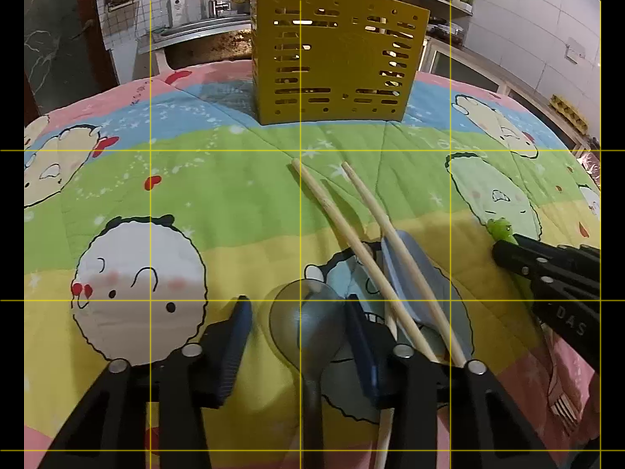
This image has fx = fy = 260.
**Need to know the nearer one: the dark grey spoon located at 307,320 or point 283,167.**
The dark grey spoon located at 307,320

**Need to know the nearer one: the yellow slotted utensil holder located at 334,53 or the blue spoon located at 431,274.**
The blue spoon

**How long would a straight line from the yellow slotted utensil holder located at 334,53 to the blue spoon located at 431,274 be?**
18.4cm

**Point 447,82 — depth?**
34.4cm

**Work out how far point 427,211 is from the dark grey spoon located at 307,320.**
11.0cm

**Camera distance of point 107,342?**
9.4cm

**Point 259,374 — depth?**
10.0cm

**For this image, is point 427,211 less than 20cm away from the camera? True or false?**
True

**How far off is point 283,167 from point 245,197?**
3.8cm

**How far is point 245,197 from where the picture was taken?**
15.8cm

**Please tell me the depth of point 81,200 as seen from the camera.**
14.3cm

